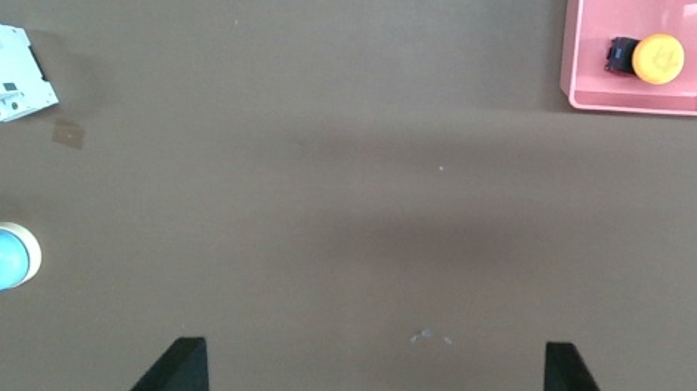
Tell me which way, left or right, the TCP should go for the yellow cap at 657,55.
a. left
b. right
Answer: b
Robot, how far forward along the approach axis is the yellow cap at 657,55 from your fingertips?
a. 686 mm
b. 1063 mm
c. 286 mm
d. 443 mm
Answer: c
